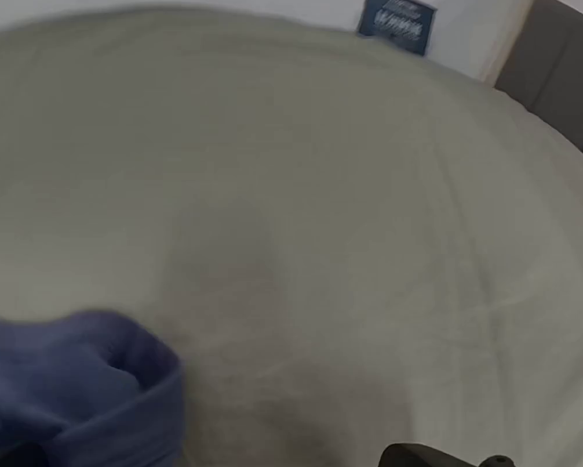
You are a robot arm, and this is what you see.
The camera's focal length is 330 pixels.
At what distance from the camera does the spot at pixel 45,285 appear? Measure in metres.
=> About 0.089 m
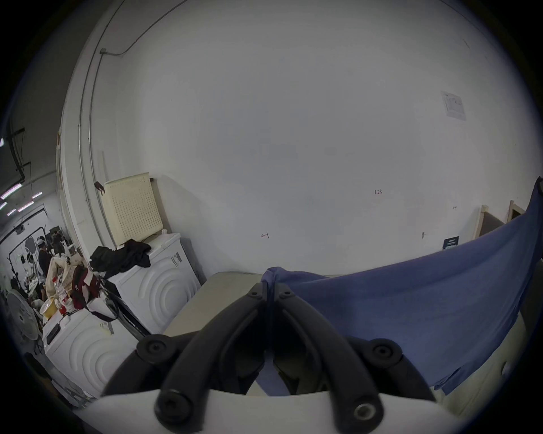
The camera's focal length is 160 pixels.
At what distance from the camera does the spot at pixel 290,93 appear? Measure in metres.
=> About 0.622 m
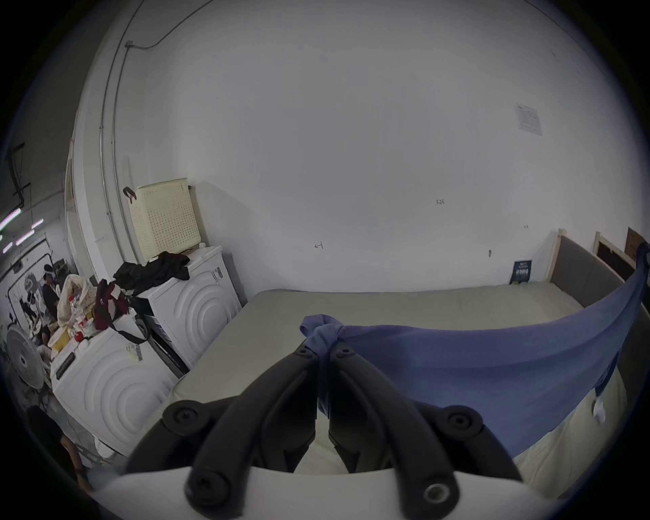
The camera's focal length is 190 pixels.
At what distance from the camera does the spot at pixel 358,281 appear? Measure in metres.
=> About 1.065 m
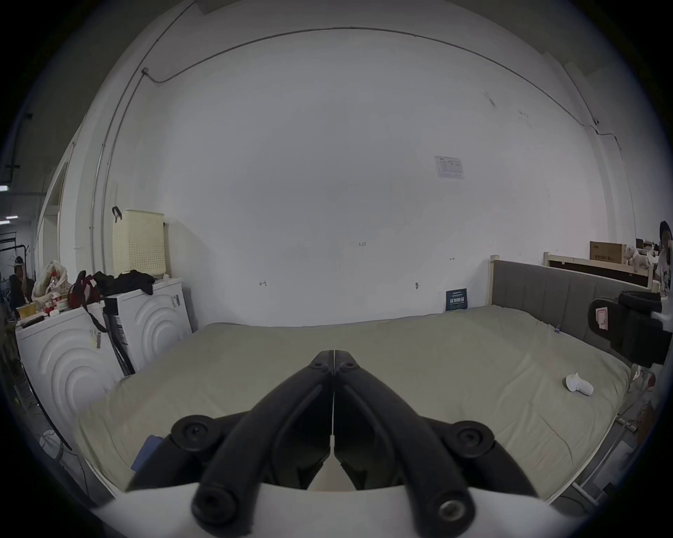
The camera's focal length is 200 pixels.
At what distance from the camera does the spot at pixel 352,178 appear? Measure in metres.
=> About 1.126 m
